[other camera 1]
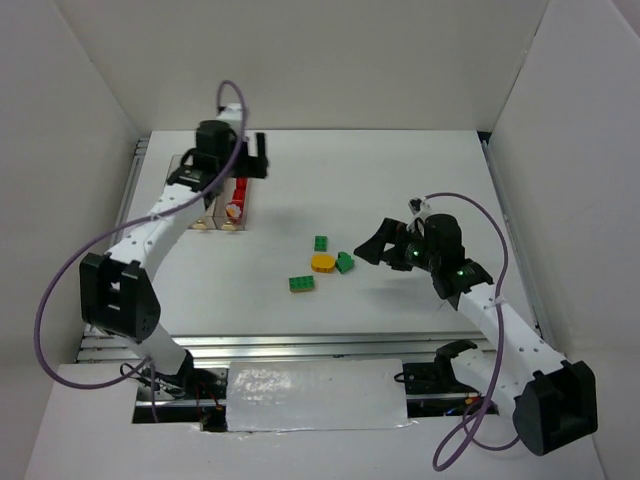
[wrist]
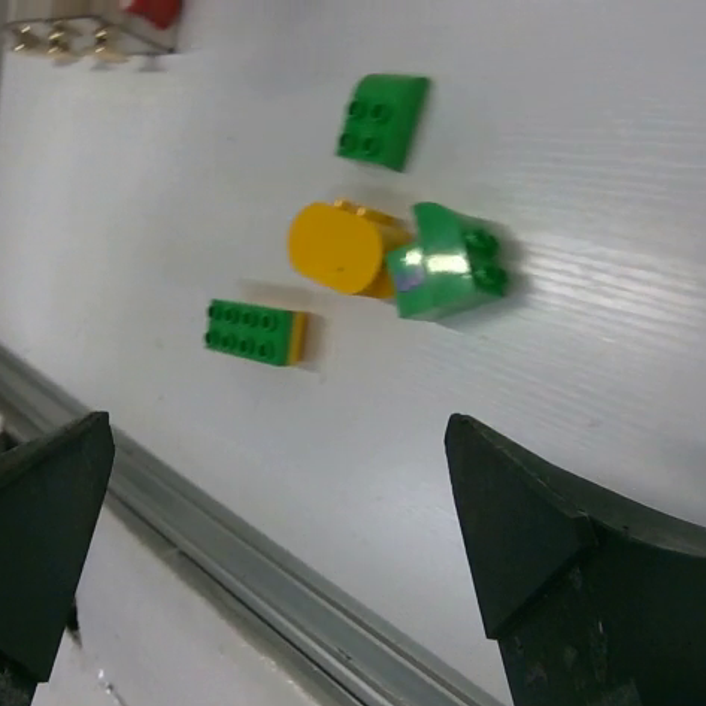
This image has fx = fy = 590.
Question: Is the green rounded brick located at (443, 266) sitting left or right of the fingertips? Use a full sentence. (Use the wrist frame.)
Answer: In the photo, the green rounded brick located at (443, 266) is found to the right of the gripper.

